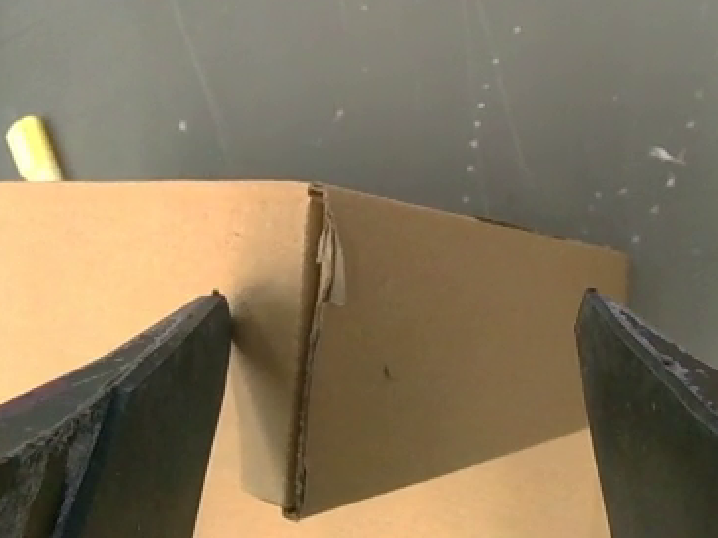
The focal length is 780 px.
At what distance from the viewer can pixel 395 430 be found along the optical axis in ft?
0.543

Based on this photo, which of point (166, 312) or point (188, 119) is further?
point (188, 119)

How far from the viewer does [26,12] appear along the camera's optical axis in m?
0.558

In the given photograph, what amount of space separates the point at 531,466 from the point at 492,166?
12.2 cm

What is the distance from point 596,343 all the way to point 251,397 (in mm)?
64

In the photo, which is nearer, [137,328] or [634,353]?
[634,353]

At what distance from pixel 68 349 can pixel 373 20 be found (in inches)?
9.56

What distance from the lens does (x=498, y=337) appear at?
0.663 feet

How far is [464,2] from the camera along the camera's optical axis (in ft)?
1.113

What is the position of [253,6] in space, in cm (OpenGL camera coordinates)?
(-5.8, 14.4, -42.0)

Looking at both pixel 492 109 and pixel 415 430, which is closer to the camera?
pixel 415 430

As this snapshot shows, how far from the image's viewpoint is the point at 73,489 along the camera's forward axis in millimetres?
85

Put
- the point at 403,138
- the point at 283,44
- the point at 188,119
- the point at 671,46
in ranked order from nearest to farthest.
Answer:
the point at 671,46
the point at 403,138
the point at 283,44
the point at 188,119

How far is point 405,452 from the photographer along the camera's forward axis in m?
0.169

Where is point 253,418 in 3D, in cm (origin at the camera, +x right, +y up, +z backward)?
(-1.9, -2.7, -14.8)

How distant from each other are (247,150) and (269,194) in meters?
0.270

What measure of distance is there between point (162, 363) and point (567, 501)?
0.219 metres

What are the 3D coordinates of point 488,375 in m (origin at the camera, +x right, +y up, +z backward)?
(0.033, -0.027, -0.199)

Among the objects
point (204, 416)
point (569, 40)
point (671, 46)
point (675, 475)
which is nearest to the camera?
point (675, 475)

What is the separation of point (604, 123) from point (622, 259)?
56 mm

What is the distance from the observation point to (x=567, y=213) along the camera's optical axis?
30.1cm

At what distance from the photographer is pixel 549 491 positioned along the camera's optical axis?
0.295 metres

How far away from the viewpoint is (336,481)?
0.494 ft
